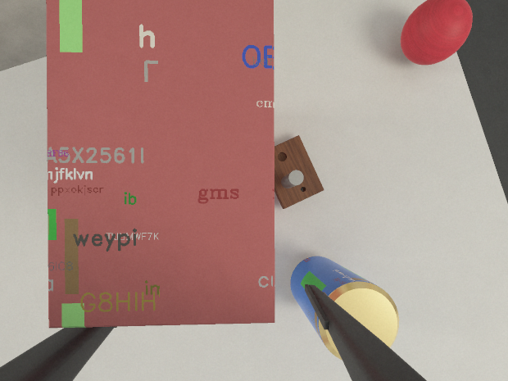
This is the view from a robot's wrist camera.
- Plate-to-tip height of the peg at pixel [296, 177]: 47 millimetres
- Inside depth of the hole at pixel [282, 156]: 6 millimetres
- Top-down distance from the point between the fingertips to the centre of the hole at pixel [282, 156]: 121 millimetres
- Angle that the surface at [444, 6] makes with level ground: 24 deg
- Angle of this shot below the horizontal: 85 deg
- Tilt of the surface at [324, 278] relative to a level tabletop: 90 deg
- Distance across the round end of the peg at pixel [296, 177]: 15 millimetres
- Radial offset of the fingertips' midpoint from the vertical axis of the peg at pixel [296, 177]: 100 millimetres
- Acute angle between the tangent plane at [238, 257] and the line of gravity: 90 deg
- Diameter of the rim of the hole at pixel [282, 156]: 11 millimetres
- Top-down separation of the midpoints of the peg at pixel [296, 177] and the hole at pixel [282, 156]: 31 millimetres
